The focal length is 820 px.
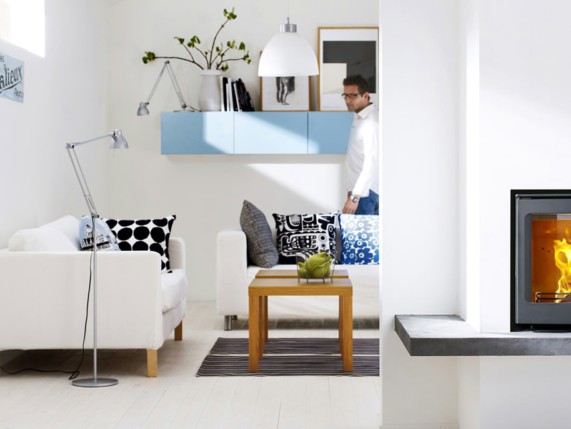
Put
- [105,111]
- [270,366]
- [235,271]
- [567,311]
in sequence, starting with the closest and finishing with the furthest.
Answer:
1. [567,311]
2. [270,366]
3. [235,271]
4. [105,111]

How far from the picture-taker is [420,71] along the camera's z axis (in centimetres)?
321

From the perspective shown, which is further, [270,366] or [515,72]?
[270,366]

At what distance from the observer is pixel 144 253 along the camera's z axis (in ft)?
14.4

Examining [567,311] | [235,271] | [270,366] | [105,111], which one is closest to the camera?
[567,311]

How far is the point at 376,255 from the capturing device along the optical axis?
20.2ft

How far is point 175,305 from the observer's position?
16.2ft

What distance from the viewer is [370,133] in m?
6.59

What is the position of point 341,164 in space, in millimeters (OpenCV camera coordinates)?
(485, -435, 7042)

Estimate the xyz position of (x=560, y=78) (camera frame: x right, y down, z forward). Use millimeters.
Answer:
(961, -474, 2820)

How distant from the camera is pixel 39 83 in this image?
536cm

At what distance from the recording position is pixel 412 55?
3.21 meters

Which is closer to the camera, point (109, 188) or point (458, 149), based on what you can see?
point (458, 149)

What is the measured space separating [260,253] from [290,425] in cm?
249

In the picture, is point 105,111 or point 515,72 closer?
point 515,72

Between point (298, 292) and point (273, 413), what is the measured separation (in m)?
0.99

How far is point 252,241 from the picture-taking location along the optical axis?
593 cm

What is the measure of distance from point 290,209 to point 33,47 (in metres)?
2.68

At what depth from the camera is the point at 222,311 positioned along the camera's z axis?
5713 mm

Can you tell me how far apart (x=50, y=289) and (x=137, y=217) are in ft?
9.38

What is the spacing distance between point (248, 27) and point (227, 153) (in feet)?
3.71

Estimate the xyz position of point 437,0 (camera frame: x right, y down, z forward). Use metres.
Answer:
(0.60, -0.85, 3.20)

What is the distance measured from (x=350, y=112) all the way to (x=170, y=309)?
2809mm
